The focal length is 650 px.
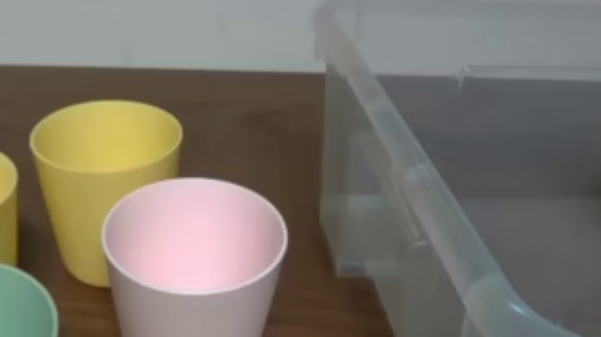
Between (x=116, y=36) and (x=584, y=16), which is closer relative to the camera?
(x=584, y=16)

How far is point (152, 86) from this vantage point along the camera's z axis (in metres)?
0.558

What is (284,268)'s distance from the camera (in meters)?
0.377

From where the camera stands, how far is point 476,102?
0.411 metres

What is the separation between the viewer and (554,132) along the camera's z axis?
43.0 centimetres

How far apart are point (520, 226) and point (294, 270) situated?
15.0 cm

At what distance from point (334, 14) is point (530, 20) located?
0.382 feet

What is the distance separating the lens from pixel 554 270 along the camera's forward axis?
393mm

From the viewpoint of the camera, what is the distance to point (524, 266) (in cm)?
39.2

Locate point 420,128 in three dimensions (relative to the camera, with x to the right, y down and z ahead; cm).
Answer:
(7.1, -2.4, 41.2)

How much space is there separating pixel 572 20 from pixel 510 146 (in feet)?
0.272

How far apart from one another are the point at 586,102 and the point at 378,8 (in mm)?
149

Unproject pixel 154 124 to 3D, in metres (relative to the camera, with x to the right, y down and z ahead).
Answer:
(-0.079, -0.024, 0.344)

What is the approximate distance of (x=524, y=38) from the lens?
1.294 ft

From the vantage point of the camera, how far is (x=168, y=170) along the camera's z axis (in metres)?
0.314

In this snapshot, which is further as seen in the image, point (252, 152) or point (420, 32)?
point (252, 152)

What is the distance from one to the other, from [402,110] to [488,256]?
0.738 feet

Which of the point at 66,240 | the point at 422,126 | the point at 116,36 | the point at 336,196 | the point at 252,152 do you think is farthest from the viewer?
the point at 116,36

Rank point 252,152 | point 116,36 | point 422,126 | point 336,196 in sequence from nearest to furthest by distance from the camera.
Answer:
point 336,196
point 422,126
point 252,152
point 116,36

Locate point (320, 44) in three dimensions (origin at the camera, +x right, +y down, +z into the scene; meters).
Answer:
(0.009, -0.063, 0.335)

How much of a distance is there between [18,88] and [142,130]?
0.794 feet

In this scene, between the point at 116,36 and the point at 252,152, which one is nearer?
the point at 252,152

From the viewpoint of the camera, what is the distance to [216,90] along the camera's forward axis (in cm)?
56.2
